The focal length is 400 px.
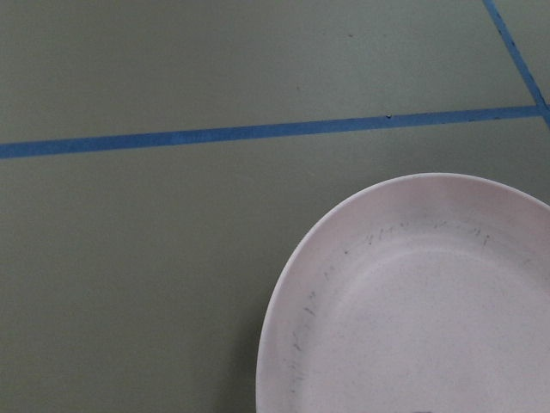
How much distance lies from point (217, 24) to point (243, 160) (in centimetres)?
11.4

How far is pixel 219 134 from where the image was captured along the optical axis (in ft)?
0.84

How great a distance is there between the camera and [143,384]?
0.19 m

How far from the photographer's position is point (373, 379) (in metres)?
0.20

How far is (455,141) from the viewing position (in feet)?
0.93

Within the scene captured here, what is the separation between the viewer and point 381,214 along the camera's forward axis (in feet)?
0.73

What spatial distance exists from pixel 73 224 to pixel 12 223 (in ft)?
0.10

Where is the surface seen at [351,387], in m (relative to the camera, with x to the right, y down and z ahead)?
(0.037, 0.088, 0.197)

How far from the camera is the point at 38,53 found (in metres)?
0.26

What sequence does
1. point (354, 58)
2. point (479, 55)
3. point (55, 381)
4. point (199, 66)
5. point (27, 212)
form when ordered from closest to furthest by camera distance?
point (55, 381)
point (27, 212)
point (199, 66)
point (354, 58)
point (479, 55)

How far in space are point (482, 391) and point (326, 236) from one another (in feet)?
0.37

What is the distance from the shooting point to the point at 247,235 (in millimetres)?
231

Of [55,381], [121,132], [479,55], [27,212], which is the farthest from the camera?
[479,55]

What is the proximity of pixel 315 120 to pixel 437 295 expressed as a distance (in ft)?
0.44

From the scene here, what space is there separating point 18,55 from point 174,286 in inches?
7.19

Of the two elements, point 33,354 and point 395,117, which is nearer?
point 33,354

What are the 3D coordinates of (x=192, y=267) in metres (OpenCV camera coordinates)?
(-0.045, 0.032, 0.219)

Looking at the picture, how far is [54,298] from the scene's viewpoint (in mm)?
202

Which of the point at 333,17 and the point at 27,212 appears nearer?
the point at 27,212

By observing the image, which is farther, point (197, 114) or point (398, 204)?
point (197, 114)

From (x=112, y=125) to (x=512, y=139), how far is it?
0.28 meters

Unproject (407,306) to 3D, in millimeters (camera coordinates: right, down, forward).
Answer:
(72, 53, 218)

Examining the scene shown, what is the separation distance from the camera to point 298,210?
0.24 m
